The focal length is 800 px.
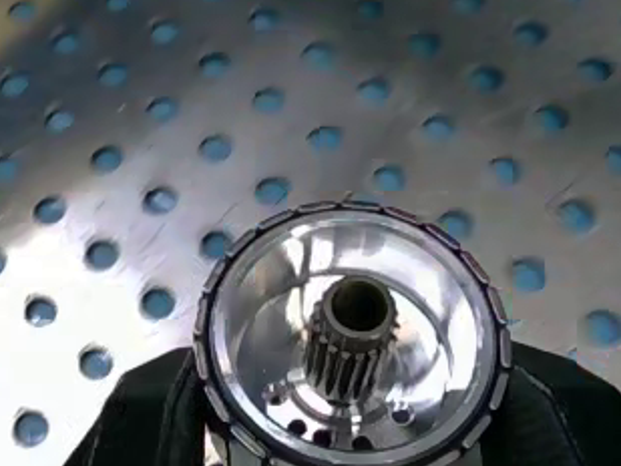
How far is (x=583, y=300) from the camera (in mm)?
139

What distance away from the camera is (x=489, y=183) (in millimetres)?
152

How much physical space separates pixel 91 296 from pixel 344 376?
0.214 ft

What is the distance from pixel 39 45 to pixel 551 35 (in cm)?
10.7

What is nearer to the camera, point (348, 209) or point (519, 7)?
point (348, 209)

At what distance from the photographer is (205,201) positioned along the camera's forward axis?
0.493ft

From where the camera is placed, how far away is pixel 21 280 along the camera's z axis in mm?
142

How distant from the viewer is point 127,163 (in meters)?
0.154

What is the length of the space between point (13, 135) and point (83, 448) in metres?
0.100

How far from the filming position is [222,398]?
0.299 feet

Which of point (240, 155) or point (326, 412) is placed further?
point (240, 155)

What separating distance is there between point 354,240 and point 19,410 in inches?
2.72

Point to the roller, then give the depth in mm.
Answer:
[348,350], 90 mm

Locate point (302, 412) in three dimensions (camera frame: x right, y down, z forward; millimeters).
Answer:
(-1, 21, 91)

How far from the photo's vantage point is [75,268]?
14.3 cm

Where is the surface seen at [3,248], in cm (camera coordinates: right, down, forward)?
(-5.7, 0.3, 14.5)

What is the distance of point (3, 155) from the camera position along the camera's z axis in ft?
0.511

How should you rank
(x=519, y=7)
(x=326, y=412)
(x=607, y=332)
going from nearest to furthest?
(x=326, y=412) < (x=607, y=332) < (x=519, y=7)
